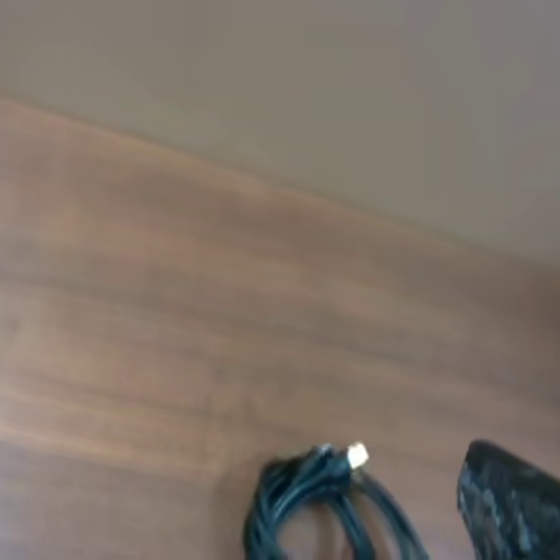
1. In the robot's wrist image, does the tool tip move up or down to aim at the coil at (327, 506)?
down
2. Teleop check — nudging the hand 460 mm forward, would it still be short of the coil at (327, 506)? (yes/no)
No
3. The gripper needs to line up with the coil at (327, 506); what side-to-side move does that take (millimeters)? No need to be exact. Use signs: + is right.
+77
